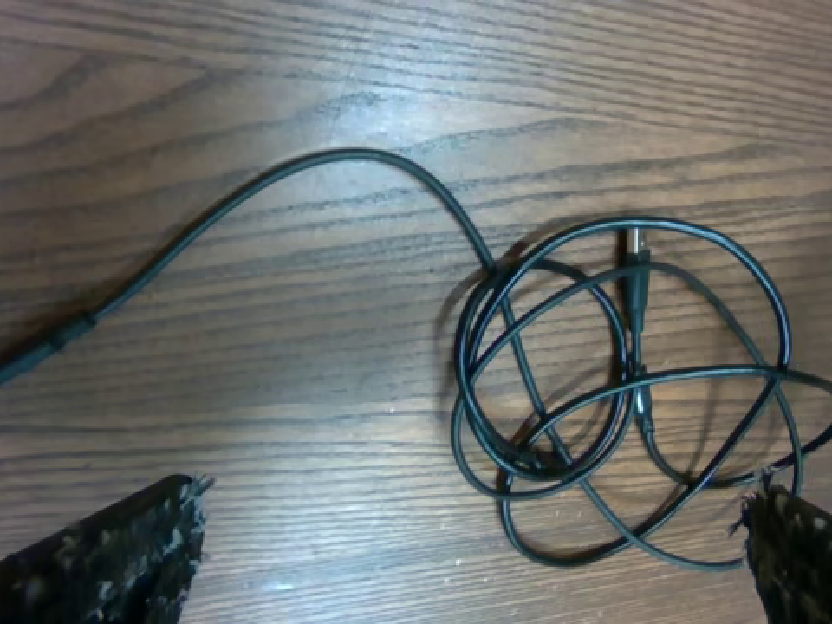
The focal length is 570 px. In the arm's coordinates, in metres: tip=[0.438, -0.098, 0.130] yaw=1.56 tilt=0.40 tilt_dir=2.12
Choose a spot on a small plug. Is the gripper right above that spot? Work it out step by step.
Small plug: at (21, 357)
Where the gripper would land: (362, 318)
Offset right in the image ≈ -0.111 m
Offset up in the image ≈ -0.003 m
Image right, in the arm's axes = (cos(yaw), sin(yaw)) = (cos(1.56), sin(1.56)) = (0.011, 1.000)
Image up, in the arm's axes = (-sin(yaw), cos(yaw)) = (-1.000, 0.011)
Move = offset right * image right + offset up * image up = -0.111 * (0.011, 1.000) + (-0.003) * (-1.000, 0.011) = (0.002, -0.111) m
Goal = tip + move = (0.438, -0.098) + (0.002, -0.111) = (0.440, -0.209) m
Length of the move = sqrt(0.002^2 + (-0.111)^2) = 0.111 m
Lined up (within 0.02 m)? 0.111 >= 0.02, so no
